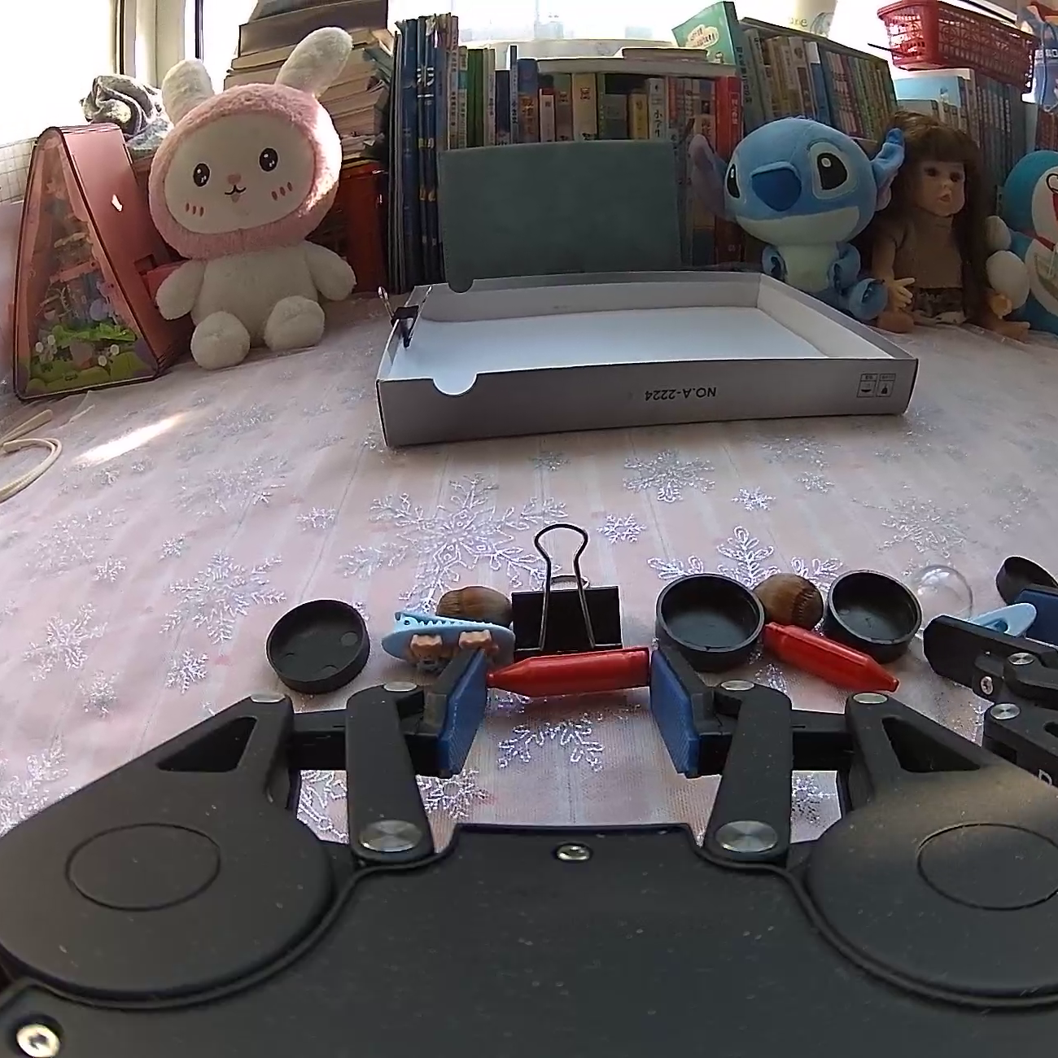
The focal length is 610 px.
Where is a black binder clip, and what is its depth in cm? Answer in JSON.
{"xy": [578, 618], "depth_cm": 18.0}
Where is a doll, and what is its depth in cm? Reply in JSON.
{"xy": [926, 244], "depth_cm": 49.1}
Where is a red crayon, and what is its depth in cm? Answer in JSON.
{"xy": [800, 648], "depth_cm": 17.1}
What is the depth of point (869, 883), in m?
0.048
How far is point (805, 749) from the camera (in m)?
0.090
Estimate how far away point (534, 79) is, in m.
0.492
